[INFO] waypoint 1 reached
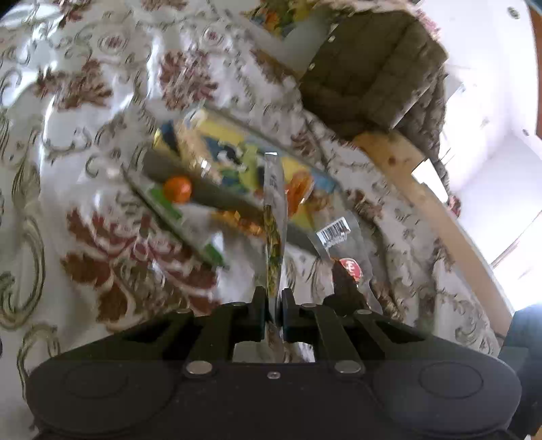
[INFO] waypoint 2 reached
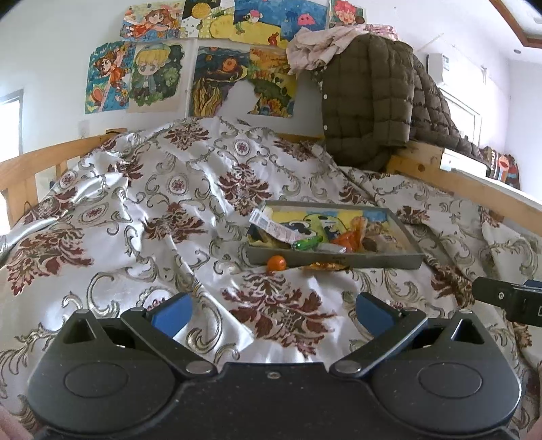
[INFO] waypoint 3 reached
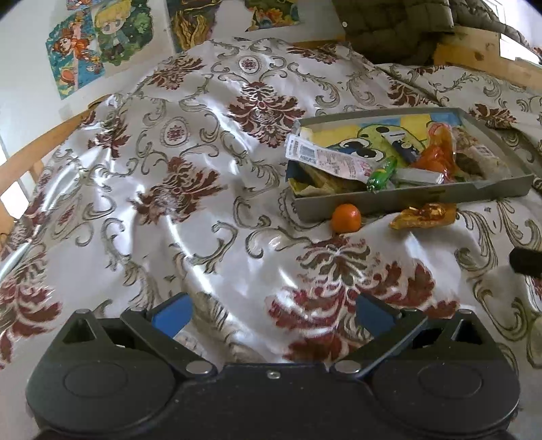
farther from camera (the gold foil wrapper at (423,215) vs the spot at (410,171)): spot at (410,171)
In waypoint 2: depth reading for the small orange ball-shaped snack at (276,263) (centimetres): 44
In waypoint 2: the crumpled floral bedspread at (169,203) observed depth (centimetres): 59
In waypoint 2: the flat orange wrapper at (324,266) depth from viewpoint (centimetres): 42
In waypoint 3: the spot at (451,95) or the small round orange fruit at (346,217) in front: small round orange fruit at (346,217)
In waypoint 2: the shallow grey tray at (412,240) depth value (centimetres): 51
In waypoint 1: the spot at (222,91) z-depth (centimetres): 51
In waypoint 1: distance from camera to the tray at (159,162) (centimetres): 27
